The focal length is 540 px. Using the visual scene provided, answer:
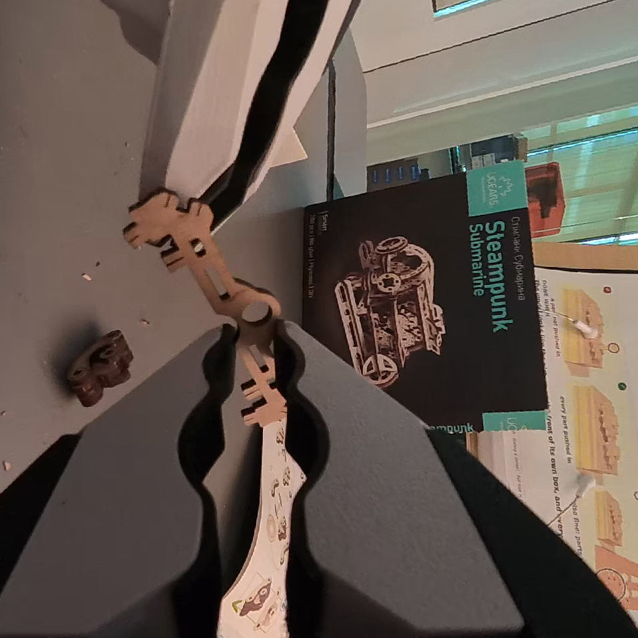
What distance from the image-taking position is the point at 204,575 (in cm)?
6.8

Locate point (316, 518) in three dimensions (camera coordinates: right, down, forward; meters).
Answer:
(-0.001, 0.030, 0.076)

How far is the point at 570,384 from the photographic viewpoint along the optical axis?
1.504ft

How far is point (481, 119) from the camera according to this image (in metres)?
3.656

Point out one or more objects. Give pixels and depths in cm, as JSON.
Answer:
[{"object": "black kit box", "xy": [418, 287], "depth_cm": 41.8}]

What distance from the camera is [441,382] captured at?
38.7 centimetres

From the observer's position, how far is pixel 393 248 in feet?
1.432

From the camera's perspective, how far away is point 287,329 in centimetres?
12.9

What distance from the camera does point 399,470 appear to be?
0.087 meters

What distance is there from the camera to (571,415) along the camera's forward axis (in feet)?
1.466

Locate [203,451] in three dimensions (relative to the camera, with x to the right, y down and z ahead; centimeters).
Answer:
(-2.3, 2.6, 9.9)
